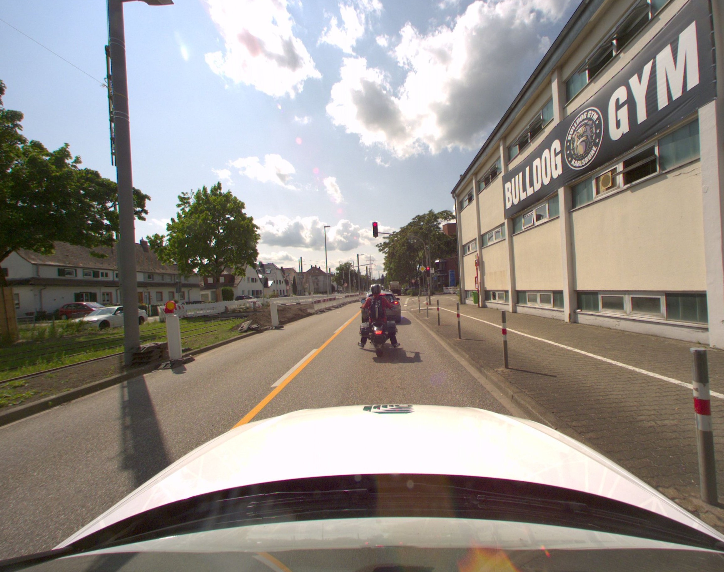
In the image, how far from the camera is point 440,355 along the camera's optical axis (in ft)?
21.9

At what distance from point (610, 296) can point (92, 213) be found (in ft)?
76.9

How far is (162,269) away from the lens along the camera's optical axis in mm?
49452

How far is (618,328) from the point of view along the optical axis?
7231mm

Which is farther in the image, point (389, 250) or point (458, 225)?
point (389, 250)

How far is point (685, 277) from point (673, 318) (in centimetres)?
89

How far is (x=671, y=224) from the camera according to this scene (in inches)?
225

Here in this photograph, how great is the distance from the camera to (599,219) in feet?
25.5

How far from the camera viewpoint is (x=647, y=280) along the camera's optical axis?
20.8 ft

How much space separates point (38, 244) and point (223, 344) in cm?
965

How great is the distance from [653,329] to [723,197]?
2854 millimetres

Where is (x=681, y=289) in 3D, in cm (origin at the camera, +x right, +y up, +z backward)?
(637, -6, -559)

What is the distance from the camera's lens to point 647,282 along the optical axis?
20.8 ft

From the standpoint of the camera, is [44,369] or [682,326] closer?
[682,326]

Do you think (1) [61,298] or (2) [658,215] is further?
(1) [61,298]

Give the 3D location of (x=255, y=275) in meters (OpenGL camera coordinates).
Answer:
(-24.01, 2.18, -70.90)

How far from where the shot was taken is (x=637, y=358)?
15.5 feet

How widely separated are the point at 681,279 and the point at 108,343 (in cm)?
1736

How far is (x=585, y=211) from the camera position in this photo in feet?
27.2

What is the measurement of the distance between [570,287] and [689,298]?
3.56m

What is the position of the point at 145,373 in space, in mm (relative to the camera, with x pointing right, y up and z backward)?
(-4679, -1893, -6964)

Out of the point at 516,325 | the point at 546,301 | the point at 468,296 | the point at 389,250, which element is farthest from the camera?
the point at 389,250

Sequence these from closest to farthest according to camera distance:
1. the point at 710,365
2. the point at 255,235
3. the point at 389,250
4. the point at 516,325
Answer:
1. the point at 710,365
2. the point at 516,325
3. the point at 255,235
4. the point at 389,250
